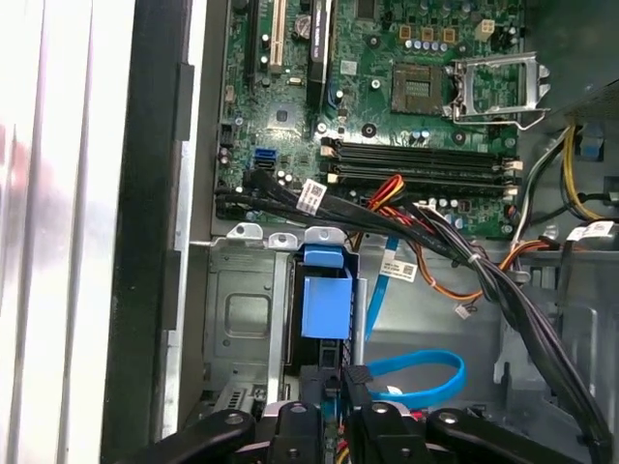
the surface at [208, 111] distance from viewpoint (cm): 26.9
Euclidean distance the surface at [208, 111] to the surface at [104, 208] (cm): 13.0
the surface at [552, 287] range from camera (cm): 25.2
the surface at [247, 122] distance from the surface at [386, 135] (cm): 11.3
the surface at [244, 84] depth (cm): 30.9
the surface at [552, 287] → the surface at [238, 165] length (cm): 24.2
